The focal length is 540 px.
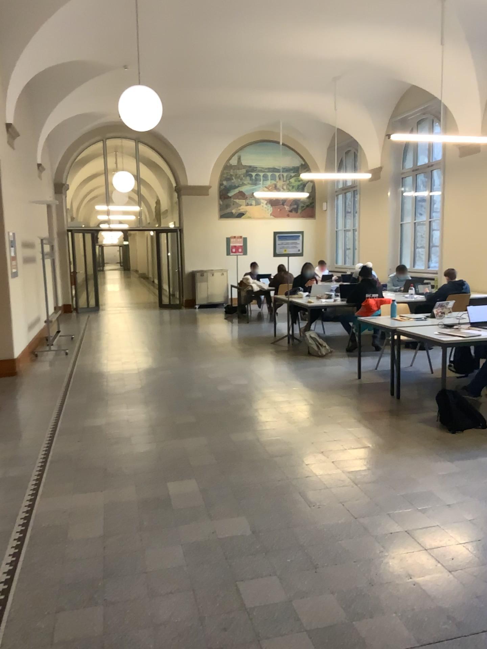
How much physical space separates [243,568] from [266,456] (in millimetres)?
1425

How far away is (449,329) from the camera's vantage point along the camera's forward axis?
4828mm

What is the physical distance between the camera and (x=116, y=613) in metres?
2.31

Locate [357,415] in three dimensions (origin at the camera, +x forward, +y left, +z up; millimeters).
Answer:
(4887, -1040, -889)

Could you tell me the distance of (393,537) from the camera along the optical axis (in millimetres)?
2863

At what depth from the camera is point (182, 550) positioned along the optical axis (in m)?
2.78

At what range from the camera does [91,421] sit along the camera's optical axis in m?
4.82

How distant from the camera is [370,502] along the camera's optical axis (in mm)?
3266

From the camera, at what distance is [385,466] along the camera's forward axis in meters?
3.79

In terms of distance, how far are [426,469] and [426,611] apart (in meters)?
1.53

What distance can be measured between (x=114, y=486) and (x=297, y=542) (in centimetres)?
133

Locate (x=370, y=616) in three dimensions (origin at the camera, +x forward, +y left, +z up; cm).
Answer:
(227, -54, -125)

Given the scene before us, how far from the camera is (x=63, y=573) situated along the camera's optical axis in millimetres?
2607

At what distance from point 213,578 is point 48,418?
9.36ft

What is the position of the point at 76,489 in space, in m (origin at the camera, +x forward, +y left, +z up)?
(3.51, 1.08, -1.11)

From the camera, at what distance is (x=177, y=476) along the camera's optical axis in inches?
145
